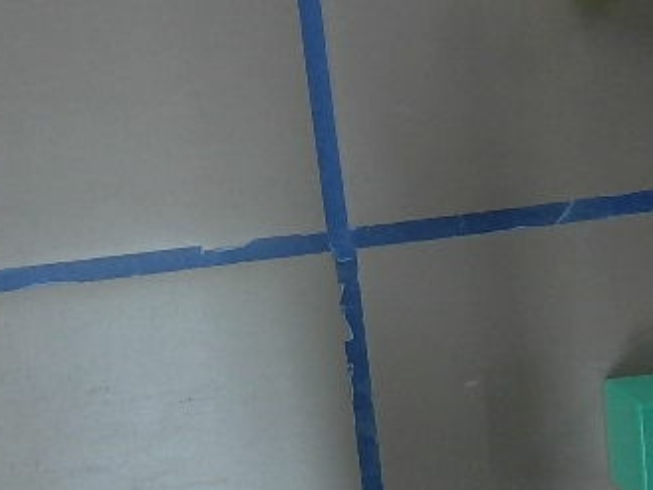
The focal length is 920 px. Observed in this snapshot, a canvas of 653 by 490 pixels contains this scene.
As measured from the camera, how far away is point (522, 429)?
43.1 centimetres

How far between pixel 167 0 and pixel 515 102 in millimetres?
162

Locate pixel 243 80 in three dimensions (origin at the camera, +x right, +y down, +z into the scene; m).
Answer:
(-0.037, -0.074, 0.417)

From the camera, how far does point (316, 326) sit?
16.79 inches

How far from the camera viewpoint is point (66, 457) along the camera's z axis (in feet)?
1.414

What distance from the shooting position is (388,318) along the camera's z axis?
426 millimetres

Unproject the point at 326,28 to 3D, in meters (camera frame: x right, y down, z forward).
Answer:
(0.000, -0.097, 0.416)

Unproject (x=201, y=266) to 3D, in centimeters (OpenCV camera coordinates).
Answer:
(-5.7, 1.0, 42.4)

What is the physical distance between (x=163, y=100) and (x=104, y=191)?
0.049 meters

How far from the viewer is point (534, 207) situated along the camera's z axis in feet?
1.386

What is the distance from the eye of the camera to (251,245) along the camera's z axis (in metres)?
0.423

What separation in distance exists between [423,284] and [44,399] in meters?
0.183

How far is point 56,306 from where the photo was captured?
1.395 ft

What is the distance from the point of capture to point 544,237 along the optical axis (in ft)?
1.390

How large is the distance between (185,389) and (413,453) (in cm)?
11.1

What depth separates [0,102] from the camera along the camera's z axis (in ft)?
1.370

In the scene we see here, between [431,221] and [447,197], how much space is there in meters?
0.013

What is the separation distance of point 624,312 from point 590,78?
0.110 metres
